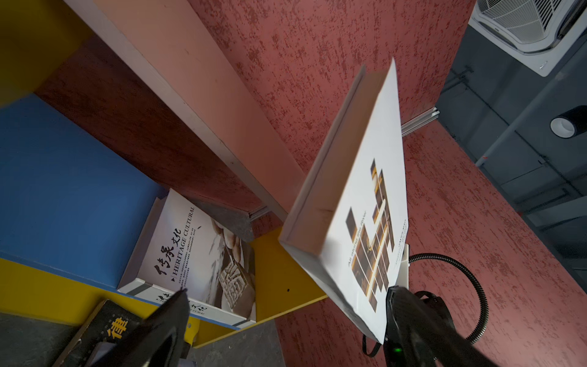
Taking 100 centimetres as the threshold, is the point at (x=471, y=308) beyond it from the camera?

No

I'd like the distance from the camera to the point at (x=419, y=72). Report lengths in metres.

Around 0.624 metres

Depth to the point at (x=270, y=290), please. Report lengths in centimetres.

Around 45.9 centimetres

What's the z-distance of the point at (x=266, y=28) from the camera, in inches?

Around 15.1 inches

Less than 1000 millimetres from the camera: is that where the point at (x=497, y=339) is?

Yes

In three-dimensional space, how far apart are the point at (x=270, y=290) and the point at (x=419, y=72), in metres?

Around 0.712 metres

